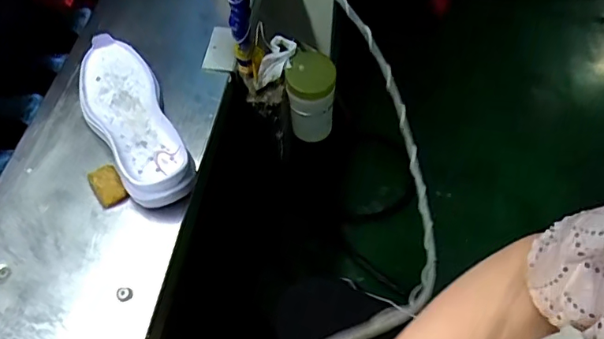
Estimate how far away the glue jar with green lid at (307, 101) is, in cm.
84.5
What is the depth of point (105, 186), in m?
0.611
